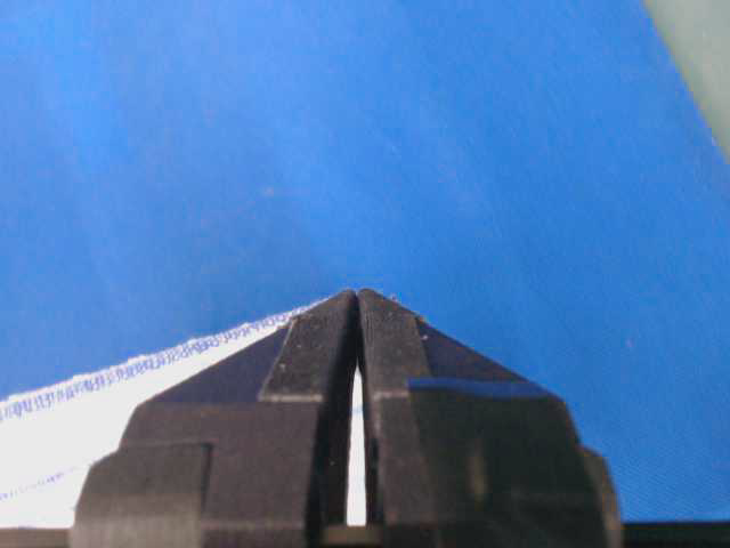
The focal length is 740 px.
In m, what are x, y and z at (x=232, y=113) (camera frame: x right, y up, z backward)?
(-0.048, 0.064, -0.275)

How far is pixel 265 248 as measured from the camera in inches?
10.18

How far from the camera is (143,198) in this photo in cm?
26.3

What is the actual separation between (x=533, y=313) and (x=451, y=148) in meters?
0.068

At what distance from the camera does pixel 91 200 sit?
26.3cm

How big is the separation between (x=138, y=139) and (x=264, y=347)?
18.6 centimetres

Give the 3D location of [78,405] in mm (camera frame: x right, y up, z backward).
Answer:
(-91, -39, -239)

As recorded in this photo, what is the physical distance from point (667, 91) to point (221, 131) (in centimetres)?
17.0

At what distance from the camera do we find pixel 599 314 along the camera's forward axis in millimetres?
254

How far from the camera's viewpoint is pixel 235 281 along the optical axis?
0.835ft

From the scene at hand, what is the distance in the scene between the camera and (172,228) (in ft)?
0.853

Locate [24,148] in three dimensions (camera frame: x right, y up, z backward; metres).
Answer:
(-0.122, 0.049, -0.268)

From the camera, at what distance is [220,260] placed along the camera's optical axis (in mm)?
257

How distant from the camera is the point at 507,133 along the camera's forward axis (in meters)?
0.276

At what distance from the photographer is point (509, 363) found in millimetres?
248

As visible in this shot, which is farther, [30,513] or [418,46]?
[418,46]

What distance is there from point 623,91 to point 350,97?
0.342ft

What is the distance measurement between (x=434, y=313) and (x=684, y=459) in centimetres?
9.3

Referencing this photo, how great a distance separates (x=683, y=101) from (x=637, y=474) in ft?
0.468
